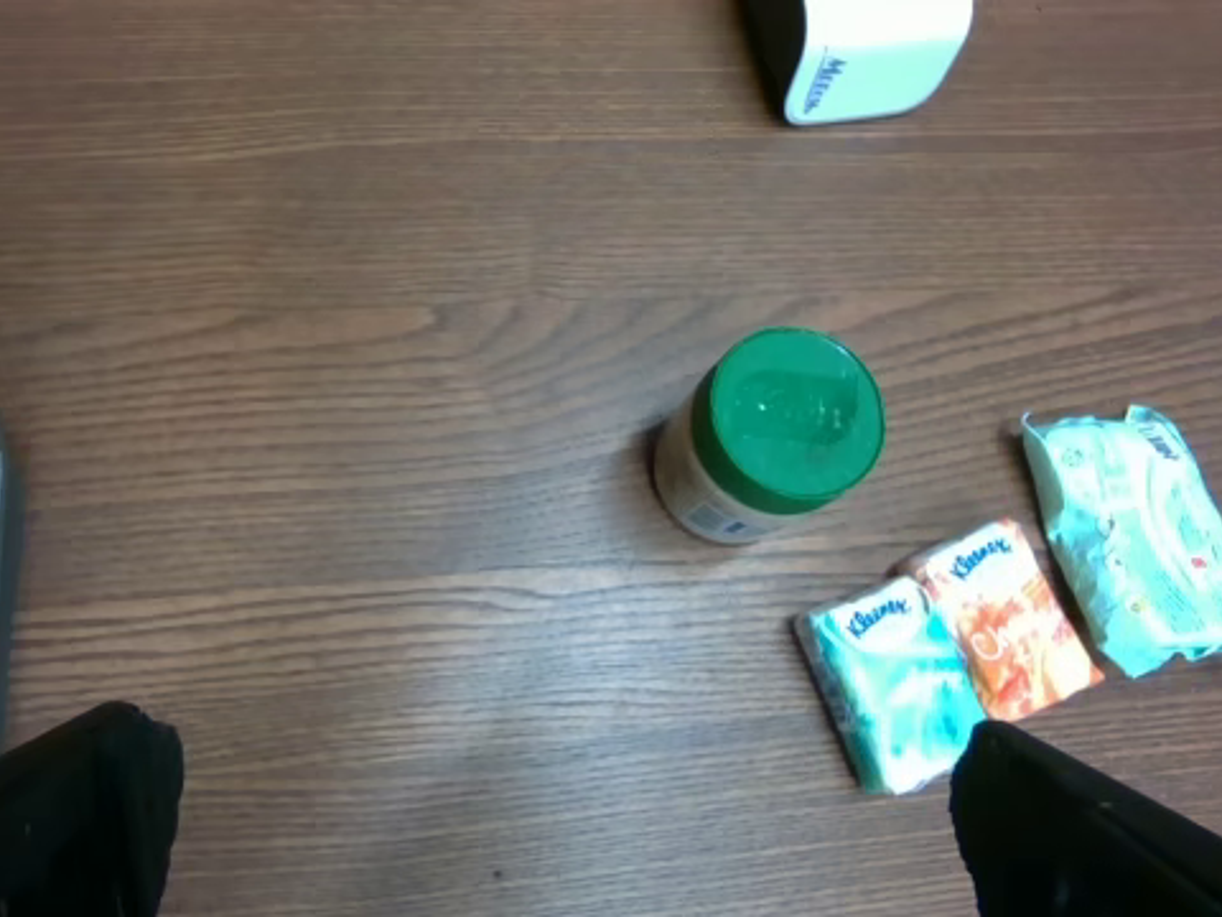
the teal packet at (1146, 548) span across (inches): 3.0
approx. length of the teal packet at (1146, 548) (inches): 4.3
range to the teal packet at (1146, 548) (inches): 14.1
